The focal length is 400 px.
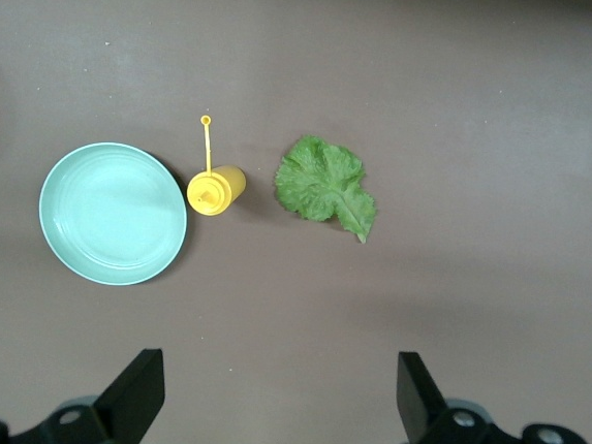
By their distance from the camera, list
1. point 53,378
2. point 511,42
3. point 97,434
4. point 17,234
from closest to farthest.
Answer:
point 97,434, point 511,42, point 17,234, point 53,378

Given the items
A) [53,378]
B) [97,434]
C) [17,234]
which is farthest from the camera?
[53,378]

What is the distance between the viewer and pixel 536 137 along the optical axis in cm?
54.4

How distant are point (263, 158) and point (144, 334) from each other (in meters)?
0.32

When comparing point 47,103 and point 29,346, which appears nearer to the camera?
point 47,103

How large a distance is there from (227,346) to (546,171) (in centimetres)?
53.1

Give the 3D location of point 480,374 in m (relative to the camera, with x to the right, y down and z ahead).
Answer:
(0.288, 0.237, 0.611)

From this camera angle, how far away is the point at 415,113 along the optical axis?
1.785 ft

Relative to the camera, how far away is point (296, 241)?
581 mm

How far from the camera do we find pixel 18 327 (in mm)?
610

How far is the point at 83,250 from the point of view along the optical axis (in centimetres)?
57.8

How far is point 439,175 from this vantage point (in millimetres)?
558

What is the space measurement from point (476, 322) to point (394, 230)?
0.635 feet

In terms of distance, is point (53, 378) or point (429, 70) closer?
point (429, 70)

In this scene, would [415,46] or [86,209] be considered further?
[86,209]

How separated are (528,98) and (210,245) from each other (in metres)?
0.49

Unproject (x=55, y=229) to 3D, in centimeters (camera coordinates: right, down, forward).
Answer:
(-33.6, 1.1, 56.7)

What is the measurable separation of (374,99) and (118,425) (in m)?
0.51

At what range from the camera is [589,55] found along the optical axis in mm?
522

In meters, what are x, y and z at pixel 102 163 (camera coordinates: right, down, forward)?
(-0.265, -0.080, 0.555)

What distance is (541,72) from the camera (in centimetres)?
52.9

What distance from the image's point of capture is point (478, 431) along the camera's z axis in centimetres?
9.9

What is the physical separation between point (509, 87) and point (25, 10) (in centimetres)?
65.7
